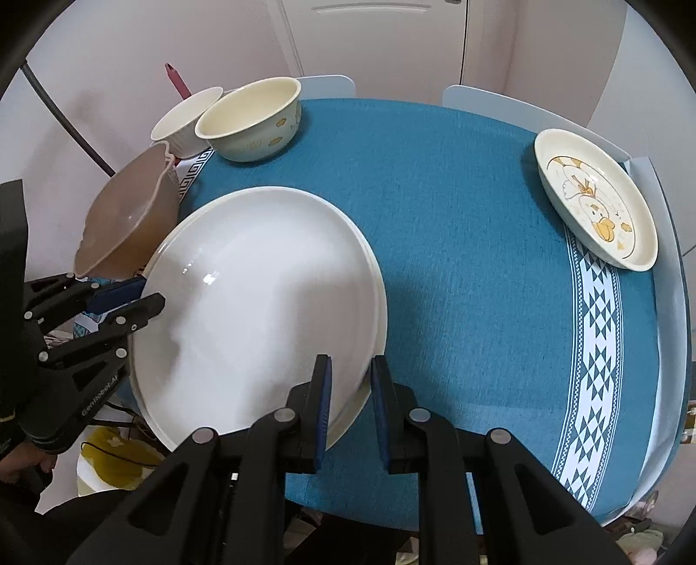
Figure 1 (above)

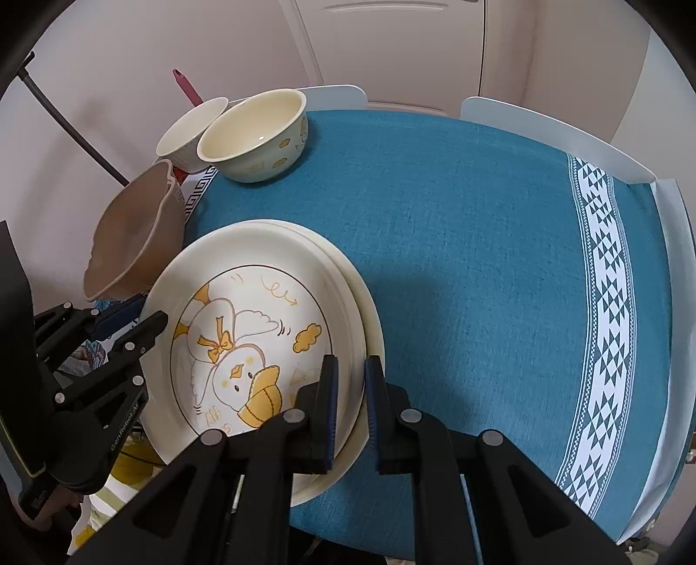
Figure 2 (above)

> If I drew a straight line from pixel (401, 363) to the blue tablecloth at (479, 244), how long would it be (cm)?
The straight-line distance between pixel (401, 363) and the blue tablecloth at (479, 244) is 10.4 centimeters.
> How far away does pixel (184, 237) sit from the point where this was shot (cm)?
Seen from the camera, pixel (184, 237) lies at a depth of 24.4 centimeters.
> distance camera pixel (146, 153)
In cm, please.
The depth of pixel (146, 153) is 50.0 centimeters.
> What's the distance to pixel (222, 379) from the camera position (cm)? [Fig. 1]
Measured from the camera, pixel (222, 379) is 15.4 centimeters away.
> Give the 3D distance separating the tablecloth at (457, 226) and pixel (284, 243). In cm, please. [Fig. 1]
The actual distance between the tablecloth at (457, 226) and pixel (284, 243) is close to 12.7 centimeters.
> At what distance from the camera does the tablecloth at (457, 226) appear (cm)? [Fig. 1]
The tablecloth at (457, 226) sits 18.9 centimeters from the camera.
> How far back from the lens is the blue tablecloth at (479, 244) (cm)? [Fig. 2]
The blue tablecloth at (479, 244) lies at roughly 17.9 centimeters from the camera.
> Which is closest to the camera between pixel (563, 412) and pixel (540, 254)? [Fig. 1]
Comparing how far pixel (563, 412) and pixel (540, 254) are from the camera, the nearer is pixel (563, 412).
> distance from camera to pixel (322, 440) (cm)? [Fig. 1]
Pixel (322, 440) sits 7.5 centimeters from the camera.
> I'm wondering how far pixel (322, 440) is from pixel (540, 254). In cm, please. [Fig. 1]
The direct distance between pixel (540, 254) and pixel (322, 440) works out to 20.2 centimeters.
